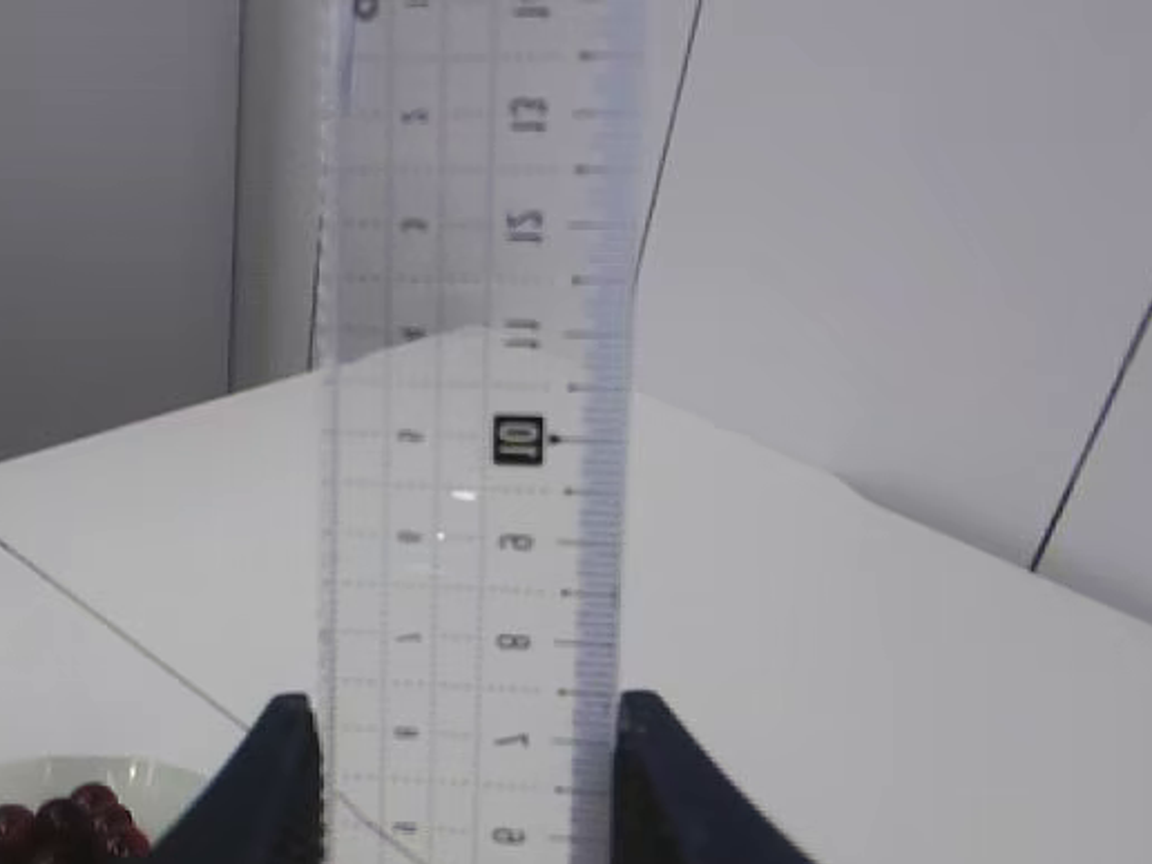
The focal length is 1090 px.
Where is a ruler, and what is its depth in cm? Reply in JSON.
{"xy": [481, 117], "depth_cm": 10.5}
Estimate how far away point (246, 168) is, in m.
1.297
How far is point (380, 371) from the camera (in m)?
0.109
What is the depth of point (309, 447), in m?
0.878
